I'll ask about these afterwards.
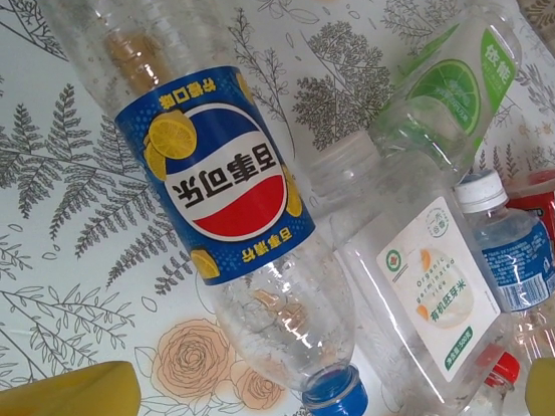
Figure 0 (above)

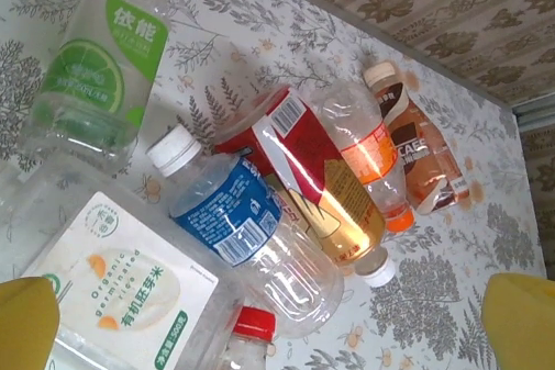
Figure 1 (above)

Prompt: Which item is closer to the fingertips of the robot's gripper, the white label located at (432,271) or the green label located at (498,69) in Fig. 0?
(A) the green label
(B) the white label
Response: (B)

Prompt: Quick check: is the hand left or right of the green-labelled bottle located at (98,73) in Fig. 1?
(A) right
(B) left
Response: (A)

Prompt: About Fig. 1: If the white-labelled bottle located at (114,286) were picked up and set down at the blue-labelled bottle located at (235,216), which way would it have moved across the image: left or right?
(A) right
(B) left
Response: (A)

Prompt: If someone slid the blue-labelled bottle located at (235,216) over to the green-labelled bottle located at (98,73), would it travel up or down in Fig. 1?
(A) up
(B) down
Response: (A)

